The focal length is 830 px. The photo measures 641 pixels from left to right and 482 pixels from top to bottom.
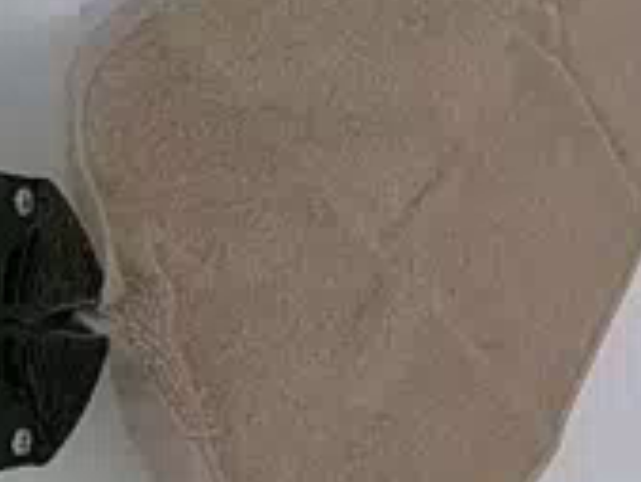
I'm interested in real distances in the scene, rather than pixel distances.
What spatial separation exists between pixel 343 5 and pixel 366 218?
9.7 cm

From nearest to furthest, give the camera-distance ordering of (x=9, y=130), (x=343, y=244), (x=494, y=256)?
(x=9, y=130) → (x=343, y=244) → (x=494, y=256)

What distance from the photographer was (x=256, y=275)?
0.347 m

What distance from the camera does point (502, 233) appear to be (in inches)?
17.71

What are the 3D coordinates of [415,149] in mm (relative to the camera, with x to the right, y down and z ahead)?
(47, -44, 410)

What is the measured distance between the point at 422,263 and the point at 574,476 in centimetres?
18.2

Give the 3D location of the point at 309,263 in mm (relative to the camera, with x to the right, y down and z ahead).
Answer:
(-4, 10, 365)

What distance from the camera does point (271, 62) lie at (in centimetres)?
36.0

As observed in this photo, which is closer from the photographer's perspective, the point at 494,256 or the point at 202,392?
the point at 202,392

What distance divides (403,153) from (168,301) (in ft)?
0.483

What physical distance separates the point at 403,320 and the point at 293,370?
7.1 centimetres

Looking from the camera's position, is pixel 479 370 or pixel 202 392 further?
pixel 479 370

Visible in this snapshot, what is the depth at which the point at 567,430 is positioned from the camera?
18.83 inches

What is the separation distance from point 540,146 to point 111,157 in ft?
0.861

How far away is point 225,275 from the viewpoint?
1.108ft

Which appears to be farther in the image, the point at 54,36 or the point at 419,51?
the point at 419,51

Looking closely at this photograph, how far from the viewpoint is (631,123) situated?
540 millimetres

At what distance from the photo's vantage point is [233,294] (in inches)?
13.33

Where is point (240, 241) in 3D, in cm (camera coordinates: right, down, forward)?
(-3.2, 0.1, 34.4)

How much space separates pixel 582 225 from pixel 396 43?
0.176 metres

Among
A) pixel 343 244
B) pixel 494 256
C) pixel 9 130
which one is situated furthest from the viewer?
pixel 494 256

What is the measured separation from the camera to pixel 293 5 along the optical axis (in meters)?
0.370

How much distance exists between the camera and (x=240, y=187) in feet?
1.137
